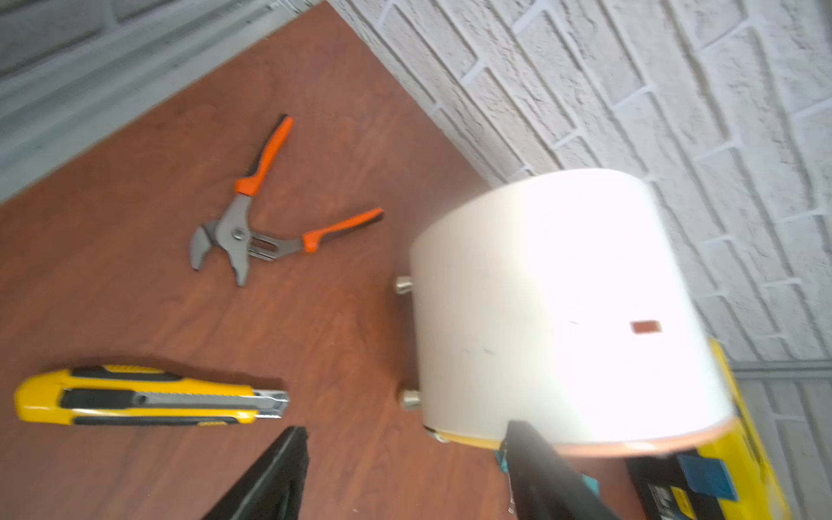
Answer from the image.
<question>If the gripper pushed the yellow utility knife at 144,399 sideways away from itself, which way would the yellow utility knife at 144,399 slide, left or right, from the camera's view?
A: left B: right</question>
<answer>A: left</answer>
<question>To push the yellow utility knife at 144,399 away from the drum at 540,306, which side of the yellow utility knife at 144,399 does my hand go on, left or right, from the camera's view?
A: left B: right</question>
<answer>B: right</answer>
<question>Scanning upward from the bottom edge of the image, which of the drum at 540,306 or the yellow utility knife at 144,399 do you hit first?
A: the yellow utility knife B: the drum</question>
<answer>A: the yellow utility knife</answer>
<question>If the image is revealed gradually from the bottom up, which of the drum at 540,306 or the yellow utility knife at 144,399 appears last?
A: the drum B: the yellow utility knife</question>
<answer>A: the drum</answer>
